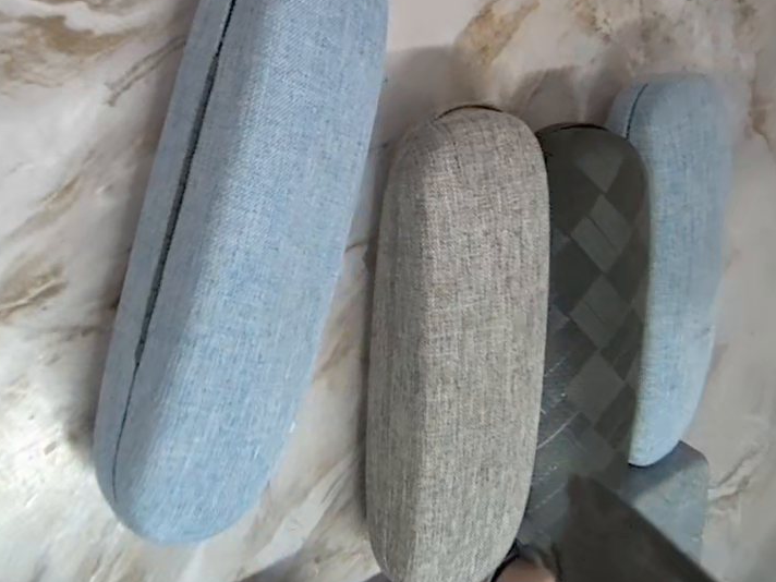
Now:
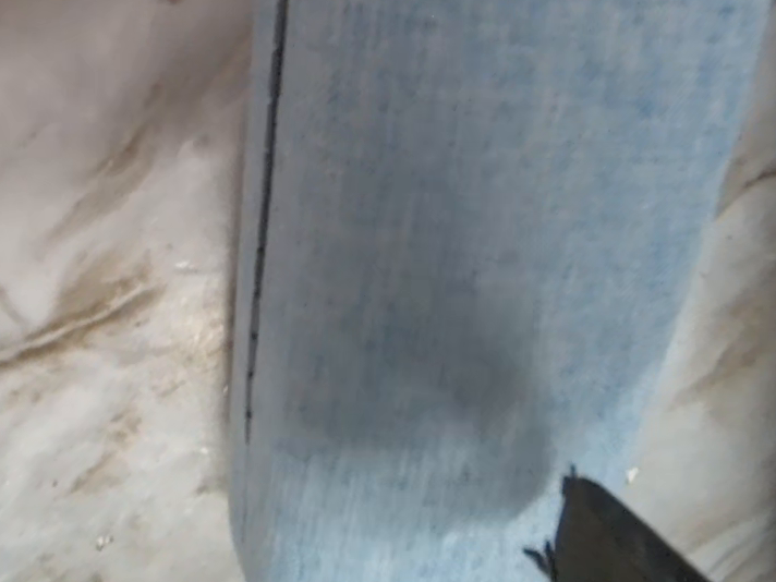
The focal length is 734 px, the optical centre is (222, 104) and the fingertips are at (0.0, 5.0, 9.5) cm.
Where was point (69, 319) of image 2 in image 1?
[1, 302]
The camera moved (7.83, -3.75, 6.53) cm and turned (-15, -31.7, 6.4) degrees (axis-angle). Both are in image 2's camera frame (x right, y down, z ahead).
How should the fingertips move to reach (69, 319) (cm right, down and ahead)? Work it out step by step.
In image 1: (1, 302)
Lens distortion: small
Corrected for the turn = (1, 302) rotated by (15, 31.7, -6.4) degrees = (432, 100)
Disparity in x = 432 - 69 = 363 px
Pixels from centre = 432 - 222 = 210 px
Depth = (focal length × move right - pixels from centre × move ahead) / disparity = (734 × 7.83 - 210 × 6.53) / 363 = (5747.22 - 1371.3) / 363 = 4375.92 / 363 = 12.1 cm
Right of the camera ≈ -2.5 cm
Down from the camera ≈ 3.3 cm
From the fingertips = (right, down, depth) - fingertips = (-2.5, 3.3, 12.1) - (0.0, 5.0, 9.5) = (-2.5, -1.7, 2.6) cm
Between the fingers? no
